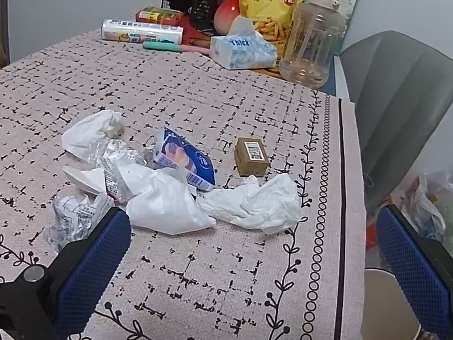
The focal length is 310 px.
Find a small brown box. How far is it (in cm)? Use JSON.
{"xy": [253, 160], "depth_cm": 36.7}
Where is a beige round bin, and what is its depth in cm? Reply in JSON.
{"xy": [389, 329], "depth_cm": 61.1}
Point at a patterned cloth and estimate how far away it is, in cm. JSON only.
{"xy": [216, 336], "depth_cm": 20.1}
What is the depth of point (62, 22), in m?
1.303
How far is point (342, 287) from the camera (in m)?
0.265
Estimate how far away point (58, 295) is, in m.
0.062
